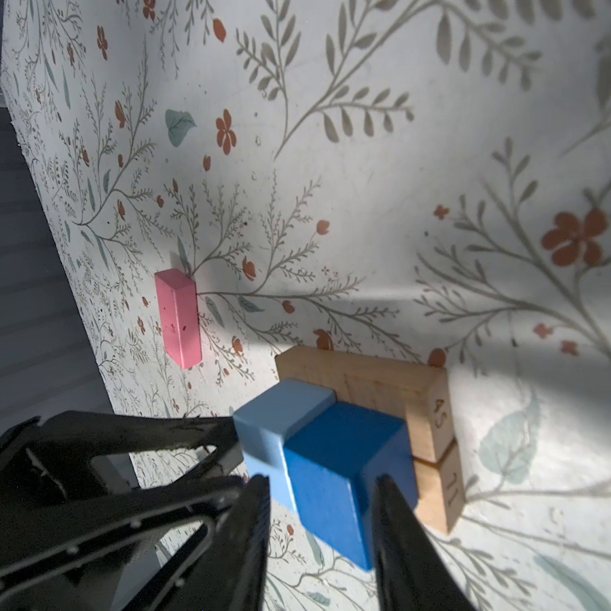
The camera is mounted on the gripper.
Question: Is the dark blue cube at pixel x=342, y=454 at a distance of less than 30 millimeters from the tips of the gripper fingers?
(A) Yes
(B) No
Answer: A

